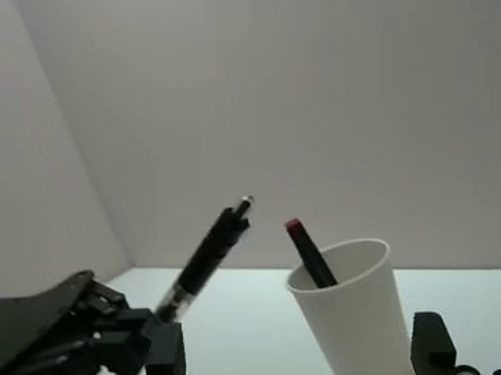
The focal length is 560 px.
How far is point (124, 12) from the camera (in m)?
0.806
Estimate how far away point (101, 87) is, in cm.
91.9
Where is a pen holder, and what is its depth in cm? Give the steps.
Location: (355, 318)
Opposite edges: (320, 345), (399, 303)
Span in pixels = √((399 − 320)² + (345 − 303)²) = 89 px
Actual span ≈ 7.0 cm
Distance = focal length × actual span ÷ span in pixels = 560 × 7.0 ÷ 89 = 44.0 cm
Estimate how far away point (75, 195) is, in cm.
102.5
